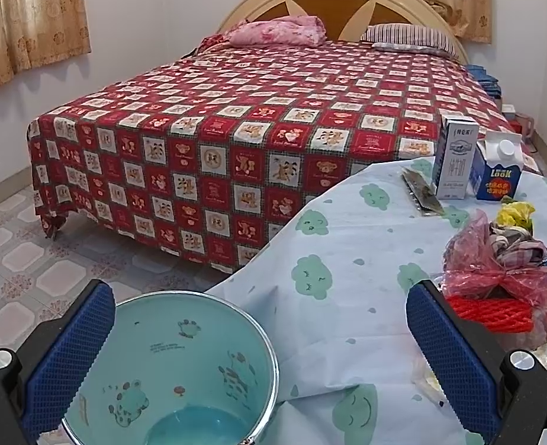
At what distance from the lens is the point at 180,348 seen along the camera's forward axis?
17.57 inches

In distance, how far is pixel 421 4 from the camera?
207.6cm

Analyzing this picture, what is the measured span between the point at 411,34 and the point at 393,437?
234.0 centimetres

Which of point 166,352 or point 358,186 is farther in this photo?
point 358,186

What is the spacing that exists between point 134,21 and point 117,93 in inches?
65.32

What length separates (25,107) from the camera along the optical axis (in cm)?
180.8

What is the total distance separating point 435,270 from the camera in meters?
0.42

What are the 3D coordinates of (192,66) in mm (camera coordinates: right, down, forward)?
(-422, -811, 1753)

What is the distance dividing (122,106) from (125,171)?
0.777ft

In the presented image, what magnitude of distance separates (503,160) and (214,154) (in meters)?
0.67

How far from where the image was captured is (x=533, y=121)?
7.224ft

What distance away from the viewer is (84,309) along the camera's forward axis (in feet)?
0.30

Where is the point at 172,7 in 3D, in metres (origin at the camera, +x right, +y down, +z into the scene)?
(-0.889, -1.880, 2.733)

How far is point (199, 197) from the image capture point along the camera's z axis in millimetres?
1010

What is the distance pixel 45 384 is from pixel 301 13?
9.382 ft

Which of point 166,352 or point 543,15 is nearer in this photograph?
point 166,352

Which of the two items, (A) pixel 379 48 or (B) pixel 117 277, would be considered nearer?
(B) pixel 117 277

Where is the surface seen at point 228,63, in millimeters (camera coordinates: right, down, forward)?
(-228, -815, 1743)

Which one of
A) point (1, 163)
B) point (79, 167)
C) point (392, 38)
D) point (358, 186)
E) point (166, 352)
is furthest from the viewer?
point (392, 38)

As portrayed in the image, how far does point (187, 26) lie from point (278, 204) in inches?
102.41

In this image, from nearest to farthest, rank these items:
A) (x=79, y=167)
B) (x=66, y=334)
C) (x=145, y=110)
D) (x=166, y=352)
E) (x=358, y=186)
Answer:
(x=66, y=334) < (x=166, y=352) < (x=358, y=186) < (x=145, y=110) < (x=79, y=167)

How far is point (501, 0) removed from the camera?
1.86 m

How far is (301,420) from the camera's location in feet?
0.99
